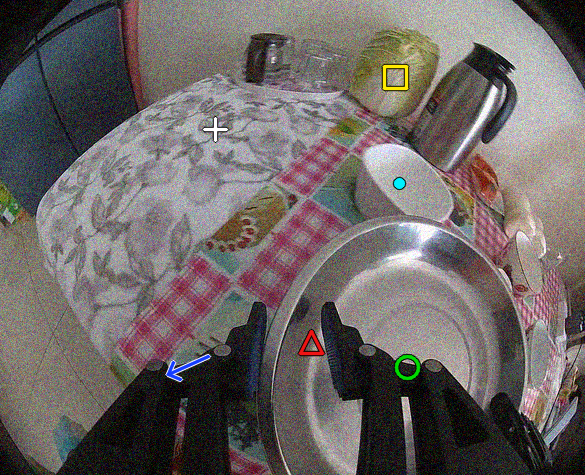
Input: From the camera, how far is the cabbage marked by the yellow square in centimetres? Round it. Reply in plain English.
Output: Depth: 27 centimeters.
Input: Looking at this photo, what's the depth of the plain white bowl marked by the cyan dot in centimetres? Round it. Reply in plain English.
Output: Approximately 26 centimeters.
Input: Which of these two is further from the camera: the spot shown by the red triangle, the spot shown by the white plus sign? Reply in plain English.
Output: The more distant is the spot shown by the white plus sign.
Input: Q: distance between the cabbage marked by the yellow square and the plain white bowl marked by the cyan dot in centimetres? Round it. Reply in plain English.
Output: About 21 centimeters.
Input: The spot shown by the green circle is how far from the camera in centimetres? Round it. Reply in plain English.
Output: The depth is 7 centimeters.
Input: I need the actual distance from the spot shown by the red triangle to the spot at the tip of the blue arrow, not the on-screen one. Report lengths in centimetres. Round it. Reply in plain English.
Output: They're about 9 centimeters apart.
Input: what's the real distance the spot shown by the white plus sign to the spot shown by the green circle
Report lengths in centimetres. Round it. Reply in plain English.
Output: That's roughly 35 centimeters.
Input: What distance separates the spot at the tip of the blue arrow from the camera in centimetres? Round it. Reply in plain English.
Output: Its depth is about 6 centimeters.
